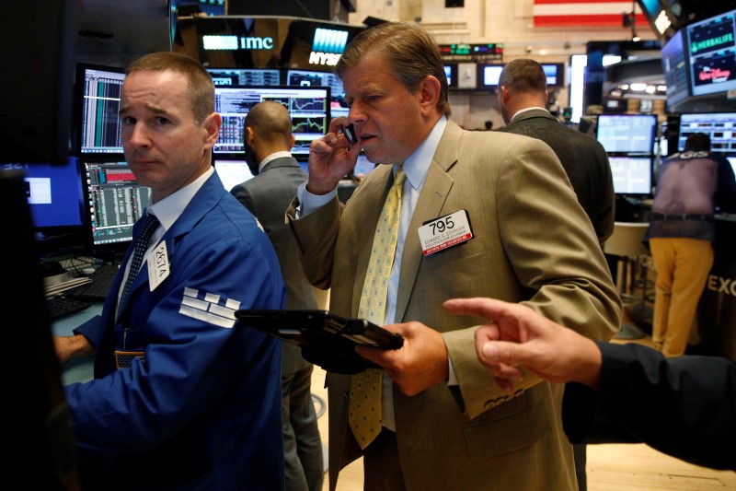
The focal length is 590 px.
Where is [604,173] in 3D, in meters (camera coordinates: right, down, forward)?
(1.22, -0.37, 3.03)

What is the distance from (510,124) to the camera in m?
3.14

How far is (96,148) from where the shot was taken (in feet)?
8.62

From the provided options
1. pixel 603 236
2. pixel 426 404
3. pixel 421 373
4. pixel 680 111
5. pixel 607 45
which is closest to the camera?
pixel 421 373

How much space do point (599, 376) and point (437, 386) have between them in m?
0.51

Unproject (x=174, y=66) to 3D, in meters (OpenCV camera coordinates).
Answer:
(-0.49, -0.45, 1.48)

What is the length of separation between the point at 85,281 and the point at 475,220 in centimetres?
174

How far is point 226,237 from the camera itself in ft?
4.28

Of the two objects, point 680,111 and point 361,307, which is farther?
point 680,111

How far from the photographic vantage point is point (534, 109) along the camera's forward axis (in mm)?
3156

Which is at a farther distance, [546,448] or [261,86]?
[261,86]

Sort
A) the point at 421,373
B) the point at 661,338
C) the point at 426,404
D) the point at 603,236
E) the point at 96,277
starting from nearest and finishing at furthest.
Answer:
the point at 421,373 → the point at 426,404 → the point at 96,277 → the point at 603,236 → the point at 661,338

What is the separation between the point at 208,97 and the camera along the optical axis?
1.57 m

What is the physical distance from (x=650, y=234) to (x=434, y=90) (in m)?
3.98

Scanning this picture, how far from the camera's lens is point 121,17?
2.56 m

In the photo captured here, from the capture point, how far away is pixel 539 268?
1268 mm

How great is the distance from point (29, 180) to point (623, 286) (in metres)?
6.25

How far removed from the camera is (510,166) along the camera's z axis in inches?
52.6

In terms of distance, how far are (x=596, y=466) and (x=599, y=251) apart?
2.40m

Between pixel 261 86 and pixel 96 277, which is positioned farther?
pixel 261 86

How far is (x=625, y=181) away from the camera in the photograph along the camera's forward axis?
6109 millimetres

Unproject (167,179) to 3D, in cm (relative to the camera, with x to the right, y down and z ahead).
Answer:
(-51, -17, 149)

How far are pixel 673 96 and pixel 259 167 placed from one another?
544 cm
